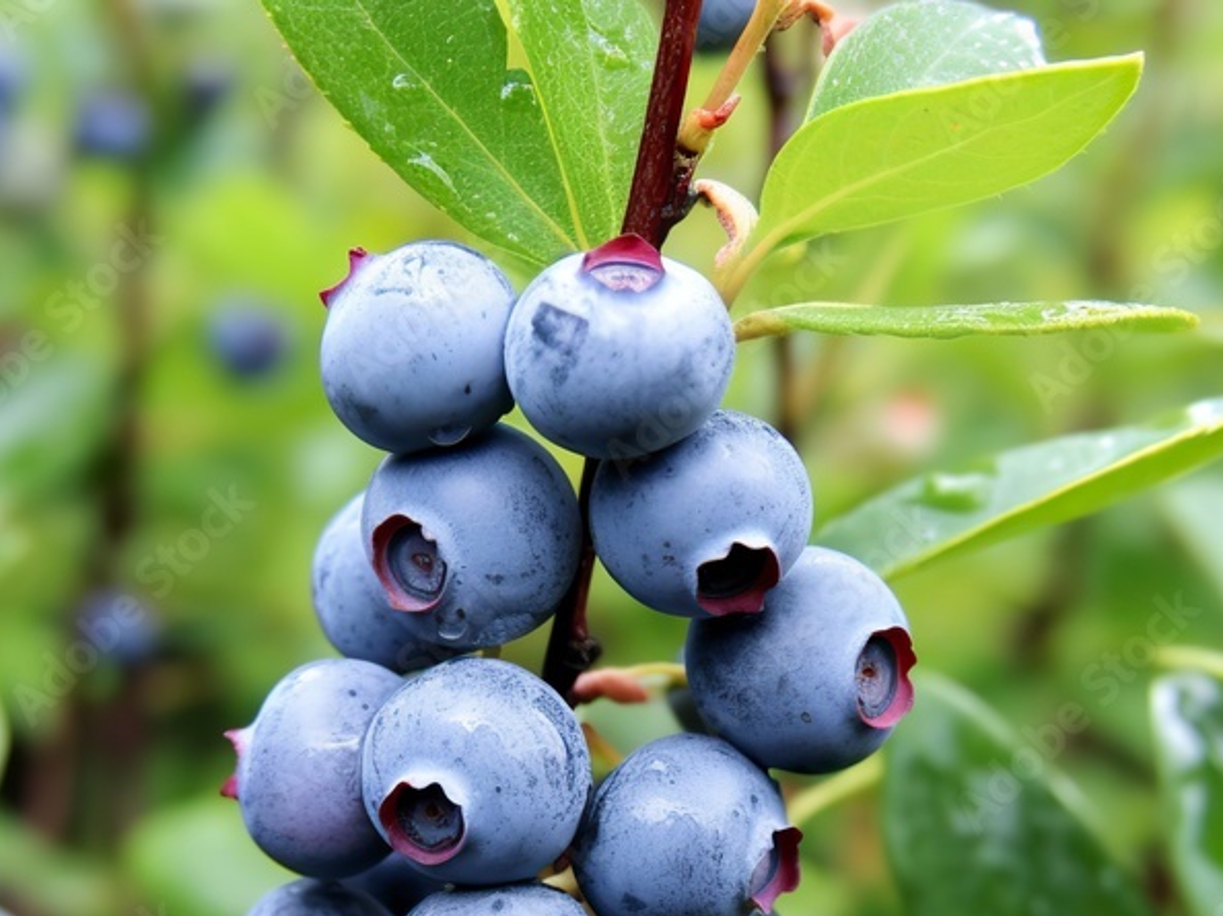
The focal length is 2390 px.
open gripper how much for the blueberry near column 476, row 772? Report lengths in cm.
It measures about 1.4 centimetres.
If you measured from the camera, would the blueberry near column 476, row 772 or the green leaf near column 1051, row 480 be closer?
The nearer one is the blueberry.
